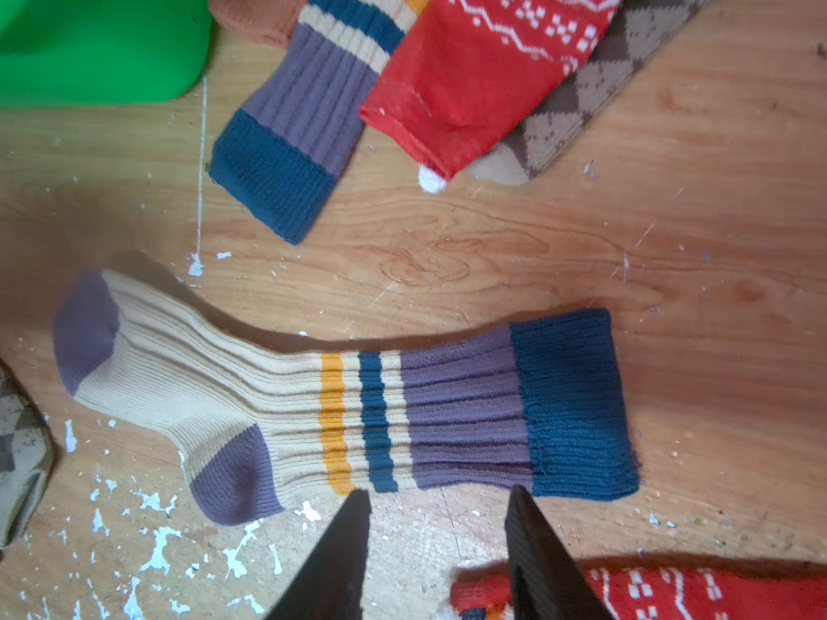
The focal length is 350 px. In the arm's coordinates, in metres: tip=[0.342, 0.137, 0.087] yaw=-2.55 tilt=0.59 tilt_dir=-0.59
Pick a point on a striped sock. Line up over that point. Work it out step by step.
Striped sock: at (500, 409)
Going straight down, the gripper lands at: (478, 438)
Error right in the image ≈ 0.010 m
Error up in the image ≈ 0.013 m
Image right, in the arm's axes = (cos(yaw), sin(yaw)) = (cos(-2.55), sin(-2.55)) = (-0.830, -0.558)
Image up, in the arm's axes = (-sin(yaw), cos(yaw)) = (0.558, -0.830)
Move = error right × image right + error up × image up = 0.010 × (-0.830, -0.558) + 0.013 × (0.558, -0.830) = (-0.001, -0.016) m
Goal = tip + move = (0.342, 0.137) + (-0.001, -0.016) = (0.341, 0.121) m
Distance to move = √((-0.001)² + (-0.016)²) = 0.016 m
Lined up to begin with (within 0.02 m)? 0.016 < 0.02, so yes
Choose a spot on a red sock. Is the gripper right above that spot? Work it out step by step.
Red sock: at (483, 57)
Going straight down, the gripper lands at: (478, 438)
Error right in the image ≈ 0.004 m
Error up in the image ≈ 0.161 m
Image right, in the arm's axes = (cos(yaw), sin(yaw)) = (cos(-2.55), sin(-2.55)) = (-0.830, -0.558)
Image up, in the arm's axes = (-sin(yaw), cos(yaw)) = (0.558, -0.830)
Move = error right × image right + error up × image up = 0.004 × (-0.830, -0.558) + 0.161 × (0.558, -0.830) = (0.087, -0.136) m
Goal = tip + move = (0.342, 0.137) + (0.087, -0.136) = (0.429, 0.001) m
Distance to move = √(0.087² + (-0.136)²) = 0.161 m
Lined up (within 0.02 m)? 0.161 ≥ 0.02, so no
